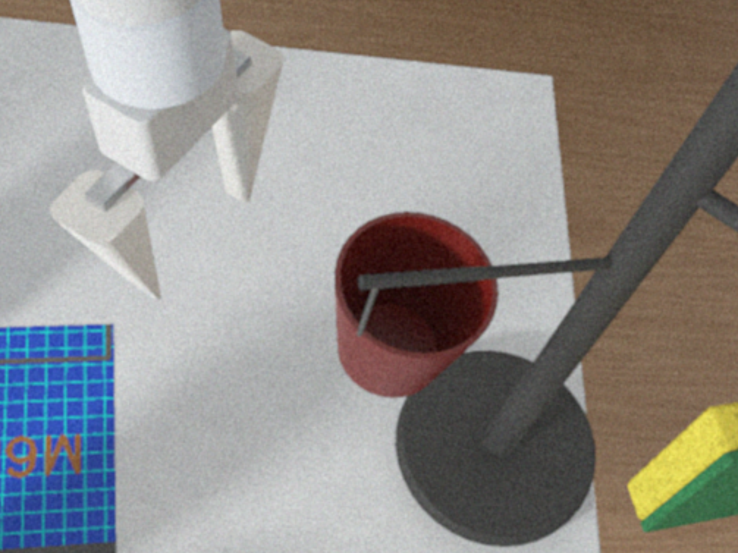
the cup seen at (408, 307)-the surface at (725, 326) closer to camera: the cup seen at (408, 307)
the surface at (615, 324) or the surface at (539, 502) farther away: the surface at (615, 324)
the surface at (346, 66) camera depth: 91.2cm
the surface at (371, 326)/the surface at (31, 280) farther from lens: the surface at (31, 280)
